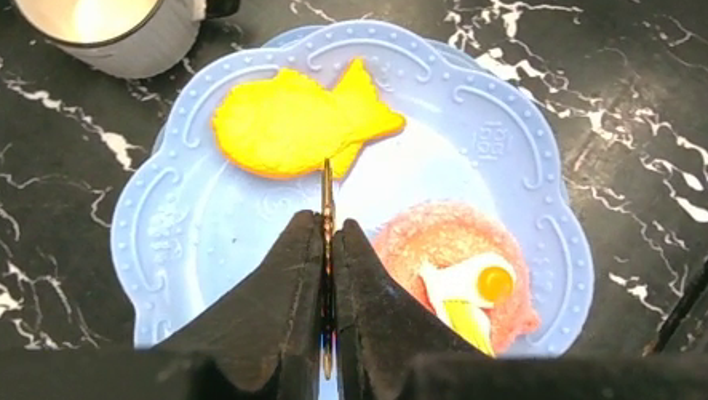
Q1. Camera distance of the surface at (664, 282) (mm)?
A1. 447 mm.

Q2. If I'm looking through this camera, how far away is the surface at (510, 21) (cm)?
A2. The depth is 44.9 cm.

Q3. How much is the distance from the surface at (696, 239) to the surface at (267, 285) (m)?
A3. 0.416 m or so.

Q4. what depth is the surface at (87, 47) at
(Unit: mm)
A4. Its depth is about 346 mm.

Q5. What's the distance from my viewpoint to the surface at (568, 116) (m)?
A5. Somewhere near 0.448 m.

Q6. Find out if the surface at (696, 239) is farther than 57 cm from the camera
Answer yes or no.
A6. No.

